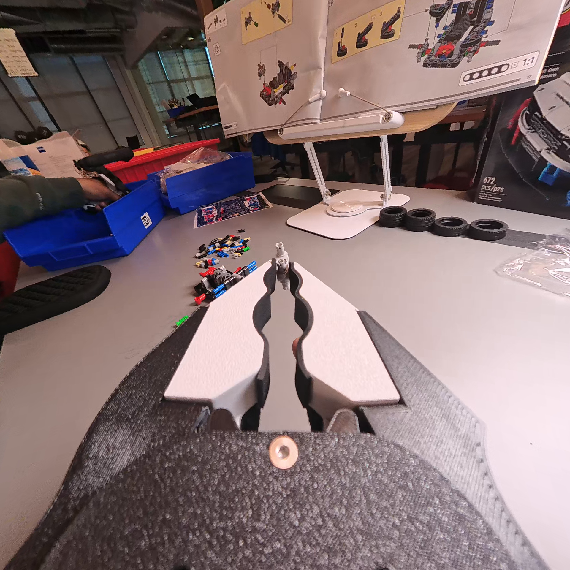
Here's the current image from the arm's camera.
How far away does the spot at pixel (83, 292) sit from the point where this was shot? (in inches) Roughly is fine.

The estimated depth of the spot at pixel (83, 292) from the camera is 15 inches.

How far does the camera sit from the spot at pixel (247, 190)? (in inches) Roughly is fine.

The scene depth at the spot at pixel (247, 190) is 31 inches.

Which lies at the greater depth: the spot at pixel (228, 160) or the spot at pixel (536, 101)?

Measured from the camera, the farther of the spot at pixel (228, 160) and the spot at pixel (536, 101) is the spot at pixel (228, 160).

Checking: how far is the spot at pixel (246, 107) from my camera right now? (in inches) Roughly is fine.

The spot at pixel (246, 107) appears at a camera distance of 18 inches.

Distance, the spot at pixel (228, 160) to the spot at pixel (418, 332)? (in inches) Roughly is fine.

Taking depth into account, the spot at pixel (228, 160) and the spot at pixel (418, 332) are 27 inches apart.

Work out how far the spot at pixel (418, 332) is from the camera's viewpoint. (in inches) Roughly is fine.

The scene depth at the spot at pixel (418, 332) is 9 inches.

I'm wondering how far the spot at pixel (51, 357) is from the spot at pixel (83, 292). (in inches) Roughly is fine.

The vector from the spot at pixel (83, 292) to the spot at pixel (51, 357) has a length of 5 inches.

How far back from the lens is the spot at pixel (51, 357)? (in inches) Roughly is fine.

The distance between the camera and the spot at pixel (51, 357) comes out to 12 inches.

